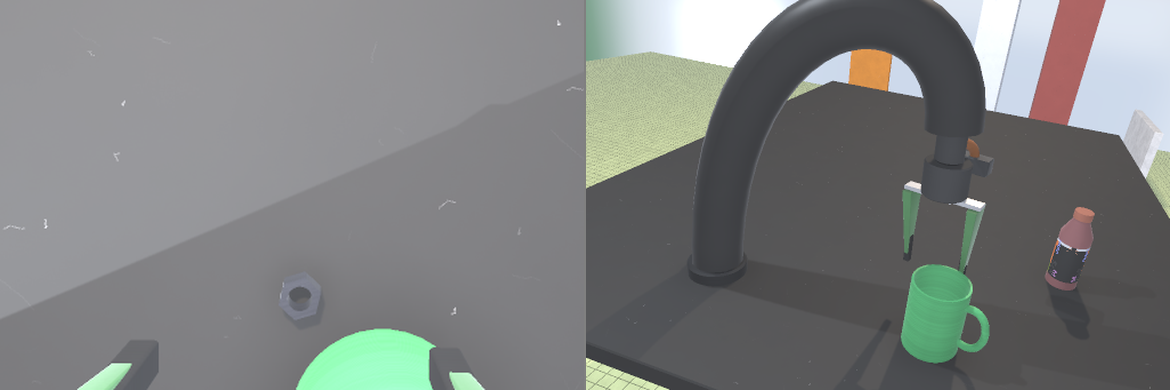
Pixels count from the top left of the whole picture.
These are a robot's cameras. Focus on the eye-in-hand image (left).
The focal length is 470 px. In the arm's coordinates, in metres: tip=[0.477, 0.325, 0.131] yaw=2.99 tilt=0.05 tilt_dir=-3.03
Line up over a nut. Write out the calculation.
Nut: at (300, 308)
Where the gripper would land: (297, 285)
Offset right in the picture ~ 0.002 m
Offset up in the picture ~ -0.010 m
Picture right, in the arm's axes = (cos(yaw), sin(yaw)) = (cos(2.99), sin(2.99)) = (-0.989, 0.151)
Picture up, in the arm's axes = (-sin(yaw), cos(yaw)) = (-0.151, -0.989)
Move = offset right * picture right + offset up * picture up = 0.002 * (-0.989, 0.151) + (-0.010) * (-0.151, -0.989) = (0.000, 0.010) m
New position = tip + move = (0.477, 0.325) + (0.000, 0.010) = (0.477, 0.335) m
Length of the move = sqrt(0.000**2 + 0.010**2) = 0.010 m
Lined up before the move (within 0.02 m)? 0.010 < 0.02, so yes
